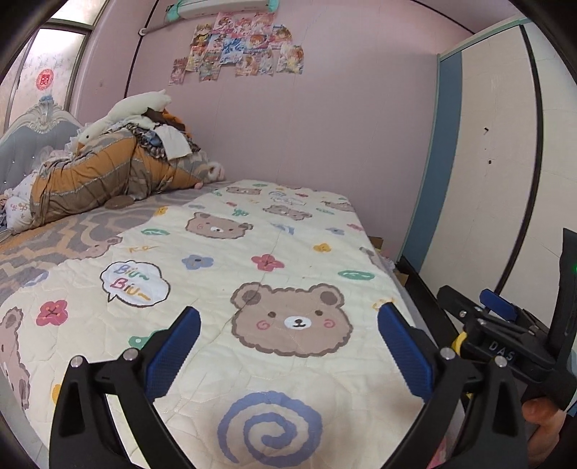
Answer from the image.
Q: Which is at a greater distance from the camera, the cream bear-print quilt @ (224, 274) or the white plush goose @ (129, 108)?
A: white plush goose
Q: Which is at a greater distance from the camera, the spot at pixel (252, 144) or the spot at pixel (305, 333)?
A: spot at pixel (252, 144)
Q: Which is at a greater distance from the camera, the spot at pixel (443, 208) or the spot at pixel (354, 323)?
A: spot at pixel (443, 208)
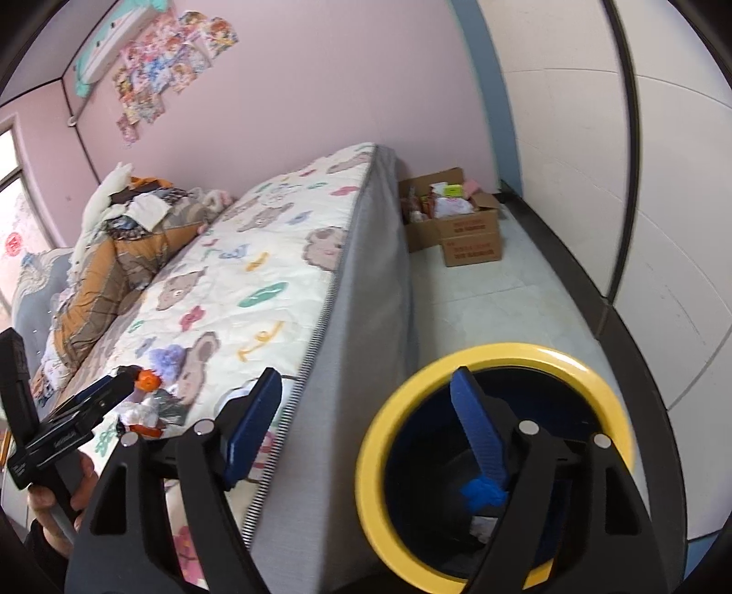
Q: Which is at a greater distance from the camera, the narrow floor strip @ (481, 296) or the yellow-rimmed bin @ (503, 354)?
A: narrow floor strip
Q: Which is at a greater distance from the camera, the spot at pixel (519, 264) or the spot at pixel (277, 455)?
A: spot at pixel (519, 264)
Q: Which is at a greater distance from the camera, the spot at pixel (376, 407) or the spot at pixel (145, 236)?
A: spot at pixel (145, 236)
